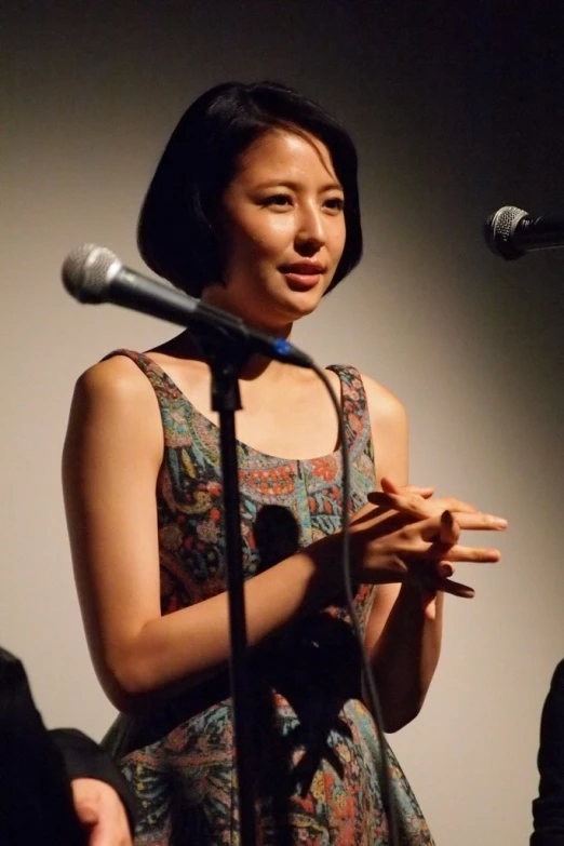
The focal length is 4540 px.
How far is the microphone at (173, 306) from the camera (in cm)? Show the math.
Opposite edges: (62, 285), (310, 357)
Real size across the line of sight ≈ 23.1 cm
Size in pixels = √((310 − 62)² + (357 − 285)²) = 258 px
Distance from the camera = focal length × real size ÷ size in pixels = 4540 × 23.1 ÷ 258 = 406.5 cm
